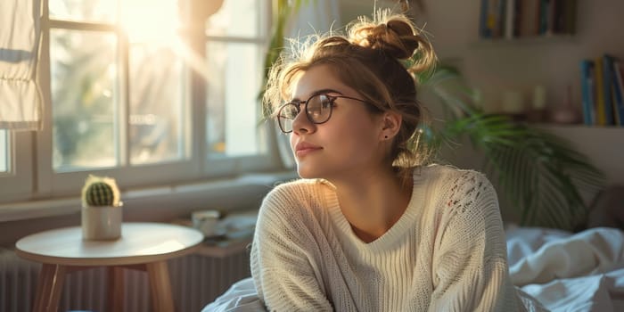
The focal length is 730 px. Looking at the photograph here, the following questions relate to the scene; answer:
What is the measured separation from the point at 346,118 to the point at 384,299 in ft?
1.32

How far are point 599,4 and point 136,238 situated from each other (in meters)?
2.43

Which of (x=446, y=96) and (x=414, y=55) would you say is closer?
(x=414, y=55)

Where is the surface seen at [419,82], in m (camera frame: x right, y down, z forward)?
(0.31, -0.21, 2.11)

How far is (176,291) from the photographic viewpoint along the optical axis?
258 cm

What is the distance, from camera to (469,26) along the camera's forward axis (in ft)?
12.3

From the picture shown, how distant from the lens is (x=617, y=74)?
10.4ft

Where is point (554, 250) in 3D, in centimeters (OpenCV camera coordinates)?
(74, 29, 222)

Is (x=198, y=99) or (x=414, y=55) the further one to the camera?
(x=198, y=99)

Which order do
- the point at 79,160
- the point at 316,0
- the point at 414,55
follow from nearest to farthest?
1. the point at 414,55
2. the point at 79,160
3. the point at 316,0

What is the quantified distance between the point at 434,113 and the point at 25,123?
223 cm

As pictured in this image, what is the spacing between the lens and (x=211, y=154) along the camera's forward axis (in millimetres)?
3055

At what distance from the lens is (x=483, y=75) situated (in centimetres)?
379

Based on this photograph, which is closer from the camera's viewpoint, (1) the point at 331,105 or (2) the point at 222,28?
(1) the point at 331,105

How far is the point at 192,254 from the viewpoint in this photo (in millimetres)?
2600

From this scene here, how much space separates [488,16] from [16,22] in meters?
2.30

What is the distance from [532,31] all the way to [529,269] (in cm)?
169

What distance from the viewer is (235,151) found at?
3.17m

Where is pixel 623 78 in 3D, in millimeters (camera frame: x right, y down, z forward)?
(1348, -337, 3160)

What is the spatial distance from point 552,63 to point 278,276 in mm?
2493

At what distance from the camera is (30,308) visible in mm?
2191

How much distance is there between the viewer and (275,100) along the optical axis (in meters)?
1.82

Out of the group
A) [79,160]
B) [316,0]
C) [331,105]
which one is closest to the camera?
[331,105]
